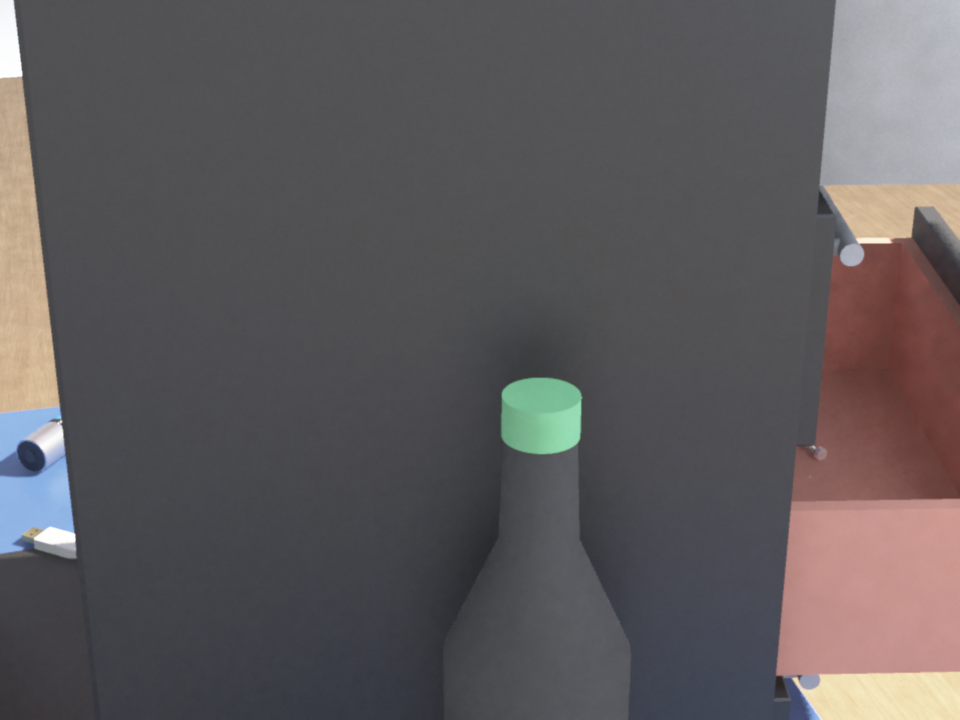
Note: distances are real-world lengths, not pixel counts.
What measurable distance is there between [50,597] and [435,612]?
412mm

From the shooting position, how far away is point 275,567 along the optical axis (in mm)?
741

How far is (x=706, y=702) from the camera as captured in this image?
2.554ft

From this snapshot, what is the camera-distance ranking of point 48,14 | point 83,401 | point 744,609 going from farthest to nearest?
point 744,609 → point 83,401 → point 48,14

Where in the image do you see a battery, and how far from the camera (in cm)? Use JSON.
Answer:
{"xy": [42, 446], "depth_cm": 121.3}

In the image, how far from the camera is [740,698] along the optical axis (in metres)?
0.778

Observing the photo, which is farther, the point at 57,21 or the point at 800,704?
the point at 800,704

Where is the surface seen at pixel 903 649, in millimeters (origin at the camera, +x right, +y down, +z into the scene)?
(191, 130, 790)

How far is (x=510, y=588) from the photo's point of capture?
2.224 feet

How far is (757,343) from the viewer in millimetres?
703

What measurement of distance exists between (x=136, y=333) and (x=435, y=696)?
212 mm

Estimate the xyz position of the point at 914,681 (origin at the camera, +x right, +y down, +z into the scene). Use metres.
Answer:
(0.620, 0.459, 2.503)

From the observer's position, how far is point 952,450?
94.6 centimetres

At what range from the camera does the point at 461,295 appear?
2.264 feet

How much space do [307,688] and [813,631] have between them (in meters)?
0.226

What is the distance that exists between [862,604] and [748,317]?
0.531 feet

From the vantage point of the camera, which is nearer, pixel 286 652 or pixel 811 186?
pixel 811 186

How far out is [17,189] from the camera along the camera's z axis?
14.295 feet
